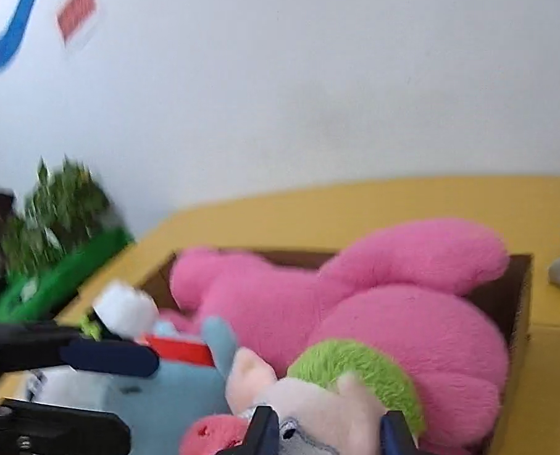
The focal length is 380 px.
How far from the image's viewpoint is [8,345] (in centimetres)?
15.6

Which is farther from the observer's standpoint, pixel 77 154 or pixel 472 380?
pixel 77 154

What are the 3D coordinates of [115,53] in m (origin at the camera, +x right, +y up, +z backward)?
(-0.448, 0.495, -0.895)

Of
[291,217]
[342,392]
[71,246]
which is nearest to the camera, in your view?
[342,392]

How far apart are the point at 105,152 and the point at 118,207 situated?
21.2 cm

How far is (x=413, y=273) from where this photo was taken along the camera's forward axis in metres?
0.222

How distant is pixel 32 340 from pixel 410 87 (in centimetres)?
65.6

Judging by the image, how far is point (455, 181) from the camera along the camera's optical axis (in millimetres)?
598

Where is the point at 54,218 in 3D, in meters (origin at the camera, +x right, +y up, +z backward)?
(-0.754, 0.074, -1.124)

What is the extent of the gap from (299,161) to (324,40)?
271 mm

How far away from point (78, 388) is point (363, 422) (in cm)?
25.6

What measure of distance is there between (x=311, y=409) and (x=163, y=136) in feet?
3.165

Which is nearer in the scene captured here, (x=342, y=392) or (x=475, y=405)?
(x=342, y=392)

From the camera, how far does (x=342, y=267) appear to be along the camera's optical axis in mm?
257

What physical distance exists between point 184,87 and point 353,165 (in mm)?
445

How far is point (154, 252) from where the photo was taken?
833 millimetres

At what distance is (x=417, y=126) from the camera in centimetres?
65.2

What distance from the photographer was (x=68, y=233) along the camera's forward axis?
1187 mm

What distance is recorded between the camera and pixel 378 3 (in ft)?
1.870

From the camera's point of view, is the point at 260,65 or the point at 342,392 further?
the point at 260,65

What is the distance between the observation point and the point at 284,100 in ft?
2.492

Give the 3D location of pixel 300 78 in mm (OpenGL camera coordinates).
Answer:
(33, 300, -717)

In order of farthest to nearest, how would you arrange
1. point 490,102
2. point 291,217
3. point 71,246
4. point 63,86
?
point 71,246 → point 63,86 → point 291,217 → point 490,102
